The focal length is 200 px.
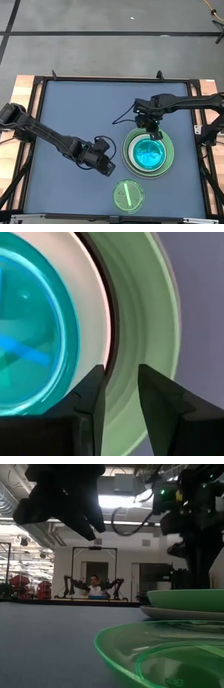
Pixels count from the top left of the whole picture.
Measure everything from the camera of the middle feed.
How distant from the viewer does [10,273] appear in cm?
15.7

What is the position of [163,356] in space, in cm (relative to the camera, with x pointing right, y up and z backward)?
(3.9, -0.9, -15.5)

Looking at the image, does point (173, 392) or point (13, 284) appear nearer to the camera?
point (173, 392)

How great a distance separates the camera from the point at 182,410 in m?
0.062

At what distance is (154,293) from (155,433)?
0.333 feet

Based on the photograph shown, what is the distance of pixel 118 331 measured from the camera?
0.522 feet

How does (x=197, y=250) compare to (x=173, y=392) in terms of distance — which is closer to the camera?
(x=173, y=392)

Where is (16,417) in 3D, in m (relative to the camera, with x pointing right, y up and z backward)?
(-0.017, -0.013, -0.035)

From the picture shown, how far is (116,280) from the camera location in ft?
0.502

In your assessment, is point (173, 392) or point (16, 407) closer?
point (173, 392)

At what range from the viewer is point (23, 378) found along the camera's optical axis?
172 millimetres

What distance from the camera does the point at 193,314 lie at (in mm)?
177

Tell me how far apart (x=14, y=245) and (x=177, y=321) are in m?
0.138

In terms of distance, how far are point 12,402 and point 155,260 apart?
168 millimetres

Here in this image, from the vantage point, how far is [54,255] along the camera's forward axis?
150 mm

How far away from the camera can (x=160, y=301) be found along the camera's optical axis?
15.0cm

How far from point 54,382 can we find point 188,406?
129 mm

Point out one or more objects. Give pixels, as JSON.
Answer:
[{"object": "pale ring", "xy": [98, 306]}]
